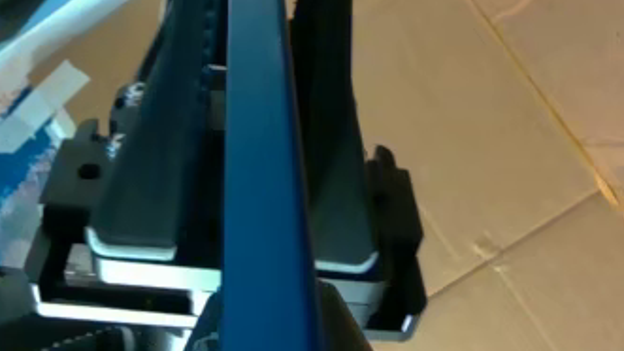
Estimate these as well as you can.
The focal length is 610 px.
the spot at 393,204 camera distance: 0.182m
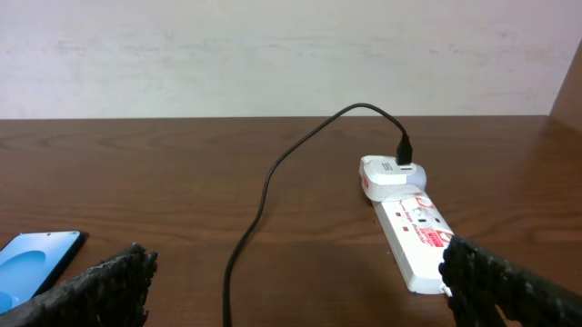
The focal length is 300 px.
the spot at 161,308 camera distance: 0.259m
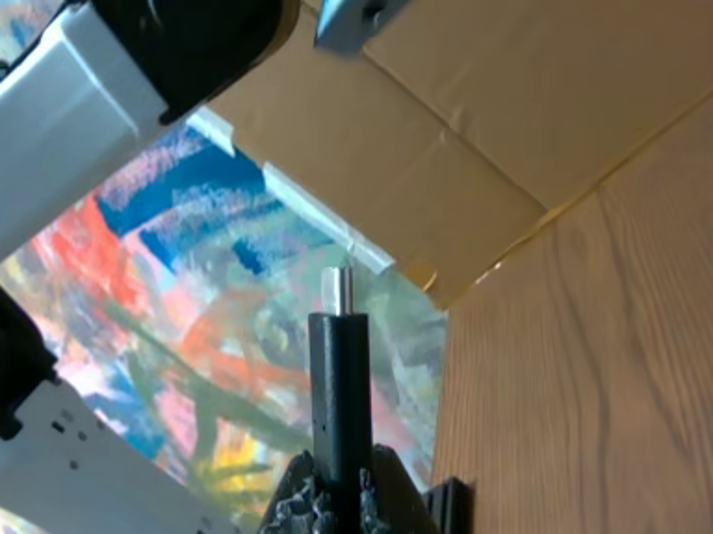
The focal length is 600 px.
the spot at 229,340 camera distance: 1.040m
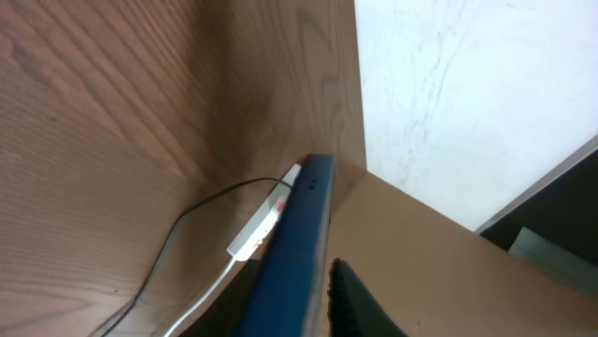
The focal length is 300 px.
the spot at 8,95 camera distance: 0.201m
